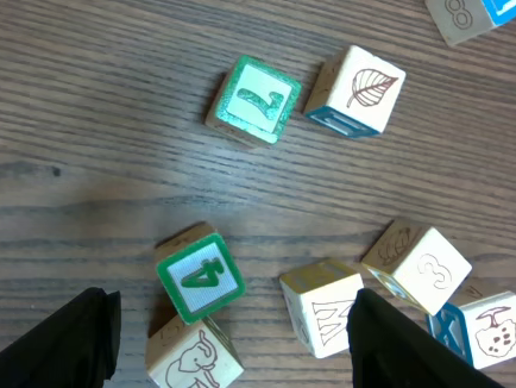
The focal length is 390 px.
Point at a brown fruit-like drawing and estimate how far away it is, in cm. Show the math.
Location: (496, 338)
Opposite edges: (496, 308), (496, 356)
Size in the image = 356 - 308 = 48 px
Physical size ≈ 2.3 cm
Depth = focal length * physical size / size in the image = 390 * 2.3 / 48 = 18.7 cm
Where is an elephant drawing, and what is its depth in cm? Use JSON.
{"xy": [189, 370], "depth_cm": 15.9}
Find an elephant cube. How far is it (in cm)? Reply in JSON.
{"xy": [477, 324], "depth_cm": 18.1}
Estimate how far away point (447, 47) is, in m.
0.212
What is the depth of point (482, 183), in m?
0.216
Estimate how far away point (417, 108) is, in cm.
20.9
